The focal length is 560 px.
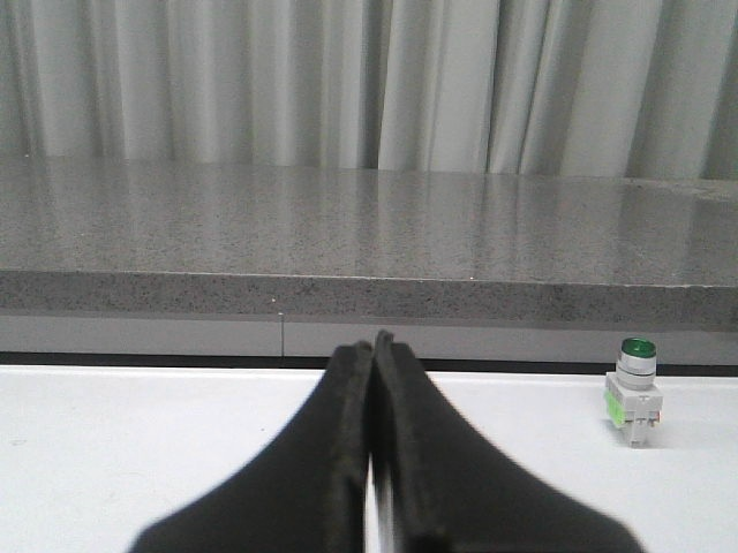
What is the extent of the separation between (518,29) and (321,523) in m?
1.08

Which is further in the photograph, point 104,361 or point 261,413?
point 104,361

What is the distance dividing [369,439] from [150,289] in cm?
46.0

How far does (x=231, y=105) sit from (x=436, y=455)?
1072mm

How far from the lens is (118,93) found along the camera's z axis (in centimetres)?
105.6

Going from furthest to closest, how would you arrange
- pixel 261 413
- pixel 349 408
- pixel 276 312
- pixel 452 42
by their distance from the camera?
1. pixel 452 42
2. pixel 276 312
3. pixel 261 413
4. pixel 349 408

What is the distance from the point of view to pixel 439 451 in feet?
0.25

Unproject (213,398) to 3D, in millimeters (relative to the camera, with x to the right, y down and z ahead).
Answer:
(-136, 129, 496)

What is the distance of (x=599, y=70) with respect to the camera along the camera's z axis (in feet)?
3.60

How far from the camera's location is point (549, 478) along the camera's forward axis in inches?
16.23

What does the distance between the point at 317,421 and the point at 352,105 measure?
3.331 feet

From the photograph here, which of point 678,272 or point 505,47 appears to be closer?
point 678,272

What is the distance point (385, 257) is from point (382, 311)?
6.9 centimetres

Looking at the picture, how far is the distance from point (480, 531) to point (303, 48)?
1.06 meters

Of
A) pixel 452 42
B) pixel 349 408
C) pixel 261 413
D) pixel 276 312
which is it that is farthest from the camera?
pixel 452 42

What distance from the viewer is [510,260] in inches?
22.83

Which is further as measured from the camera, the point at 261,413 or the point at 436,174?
the point at 436,174

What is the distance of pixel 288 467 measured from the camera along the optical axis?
73mm

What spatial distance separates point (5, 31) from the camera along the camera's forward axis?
3.325ft

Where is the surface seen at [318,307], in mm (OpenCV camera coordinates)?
(-48, 52, 527)

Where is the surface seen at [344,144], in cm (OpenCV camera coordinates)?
(-5.0, -20.6, 109.2)

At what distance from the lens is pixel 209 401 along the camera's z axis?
492 millimetres

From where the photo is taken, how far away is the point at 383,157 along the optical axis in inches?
42.92
